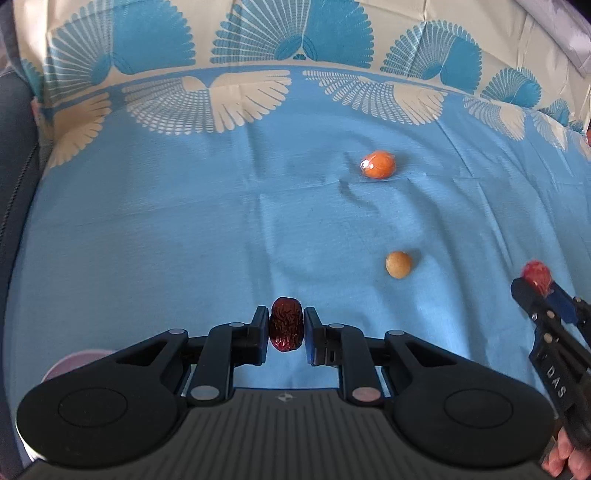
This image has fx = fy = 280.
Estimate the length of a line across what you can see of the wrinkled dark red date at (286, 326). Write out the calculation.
Real span ≈ 3.0 cm
Endpoints: (286, 297), (286, 352)
Span in pixels = 352 - 297 = 55 px
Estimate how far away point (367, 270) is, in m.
0.264
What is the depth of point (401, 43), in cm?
37.2
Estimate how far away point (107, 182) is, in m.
0.288
